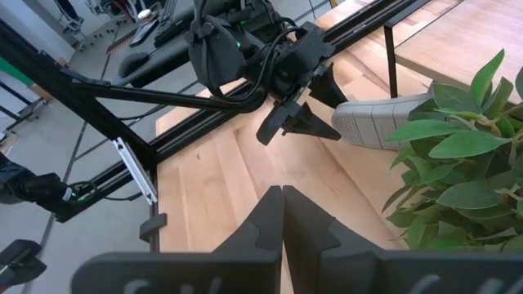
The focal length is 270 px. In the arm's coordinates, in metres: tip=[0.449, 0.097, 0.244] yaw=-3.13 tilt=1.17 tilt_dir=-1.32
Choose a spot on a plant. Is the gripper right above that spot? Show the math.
Plant: at (445, 175)
Going straight down, the gripper lands: below the image
Offset right in the image ≈ 0.079 m
Offset up in the image ≈ 0.048 m
Image right, in the arm's axes = (cos(yaw), sin(yaw)) = (cos(-3.13), sin(-3.13)) = (-1.000, -0.012)
Image up, in the arm's axes = (-sin(yaw), cos(yaw)) = (0.012, -1.000)
Move = offset right · image right + offset up · image up = 0.079 · (-1.000, -0.012) + 0.048 · (0.012, -1.000) = (-0.078, -0.049) m
New position = tip + move = (0.449, 0.097) + (-0.078, -0.049) = (0.371, 0.048) m
Distance to move = √((-0.078)² + (-0.049)²) = 0.092 m
Lined up (within 0.02 m)? 0.092 ≥ 0.02, so no
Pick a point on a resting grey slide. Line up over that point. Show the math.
Resting grey slide: at (365, 119)
Going straight down, the gripper lands: below the image
Offset right in the image ≈ 0.048 m
Offset up in the image ≈ 0.201 m
Image right, in the arm's axes = (cos(yaw), sin(yaw)) = (cos(-3.13), sin(-3.13)) = (-1.000, -0.012)
Image up, in the arm's axes = (-sin(yaw), cos(yaw)) = (0.012, -1.000)
Move = offset right · image right + offset up · image up = 0.048 · (-1.000, -0.012) + 0.201 · (0.012, -1.000) = (-0.046, -0.202) m
New position = tip + move = (0.449, 0.097) + (-0.046, -0.202) = (0.403, -0.105) m
Distance to move = √((-0.046)² + (-0.202)²) = 0.207 m
Lined up before moving (within 0.02 m)? 0.207 ≥ 0.02, so no
